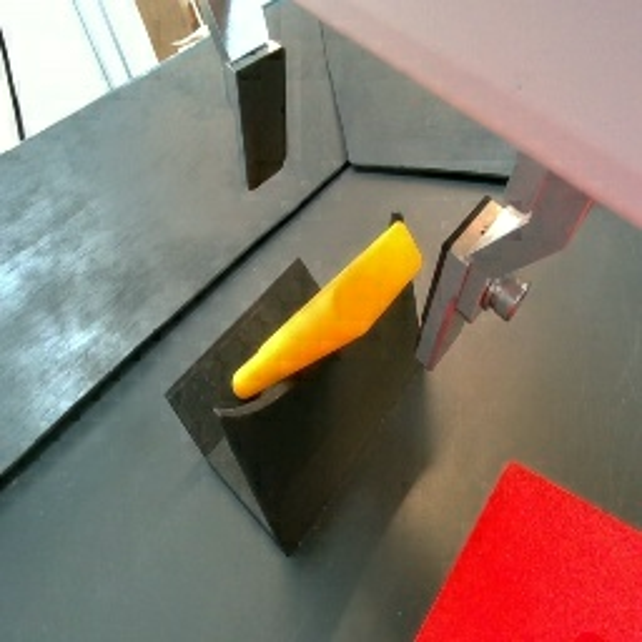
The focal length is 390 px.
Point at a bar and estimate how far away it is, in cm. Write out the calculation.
Position in the image: (327, 327)
Edges: (312, 300), (351, 342)
Apparent size = sqrt((351 - 312)^2 + (342 - 300)^2) = 57 px
Physical size ≈ 1.9 cm
Depth = focal length * physical size / apparent size = 390 * 1.9 / 57 = 13.0 cm
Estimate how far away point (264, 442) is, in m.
0.166
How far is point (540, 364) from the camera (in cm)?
21.2
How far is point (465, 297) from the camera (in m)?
0.110
